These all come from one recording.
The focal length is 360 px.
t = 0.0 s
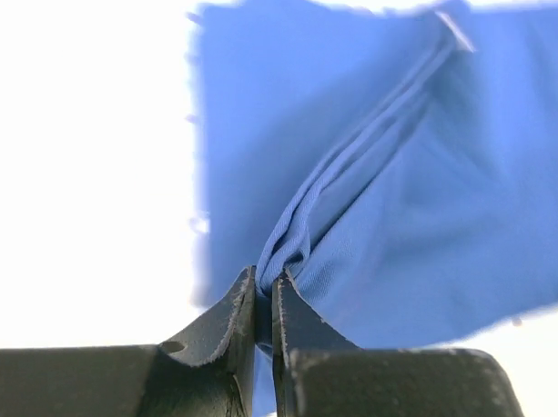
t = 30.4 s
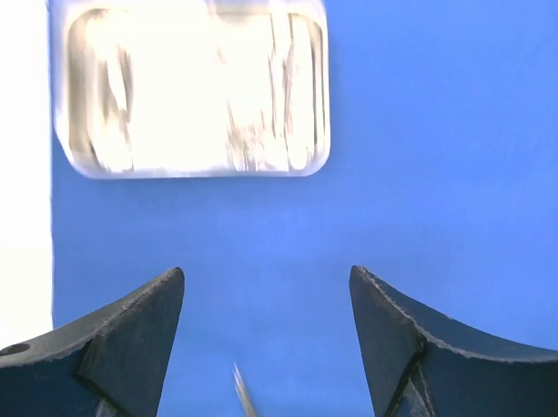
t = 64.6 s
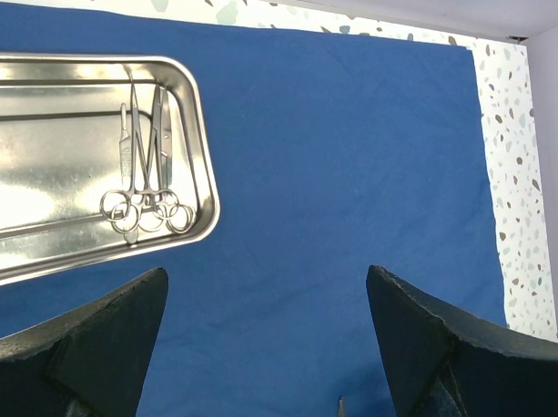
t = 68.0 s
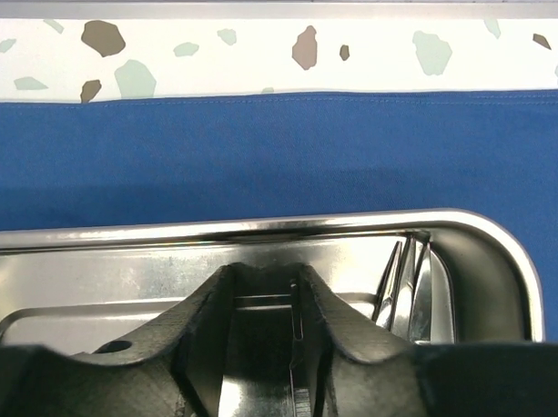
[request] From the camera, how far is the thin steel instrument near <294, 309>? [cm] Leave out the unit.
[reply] 9.6
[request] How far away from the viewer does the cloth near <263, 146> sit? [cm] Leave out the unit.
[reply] 15.3
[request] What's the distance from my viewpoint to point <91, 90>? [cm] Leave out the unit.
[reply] 16.5
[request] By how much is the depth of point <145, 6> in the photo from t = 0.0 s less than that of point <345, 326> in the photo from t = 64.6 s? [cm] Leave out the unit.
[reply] 10.3
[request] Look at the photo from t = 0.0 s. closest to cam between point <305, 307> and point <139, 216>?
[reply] point <305, 307>
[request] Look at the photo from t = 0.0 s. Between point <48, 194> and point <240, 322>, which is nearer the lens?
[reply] point <240, 322>
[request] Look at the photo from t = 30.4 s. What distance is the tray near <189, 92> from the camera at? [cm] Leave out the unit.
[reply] 37.3
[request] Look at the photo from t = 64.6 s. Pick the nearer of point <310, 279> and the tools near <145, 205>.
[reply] tools near <145, 205>
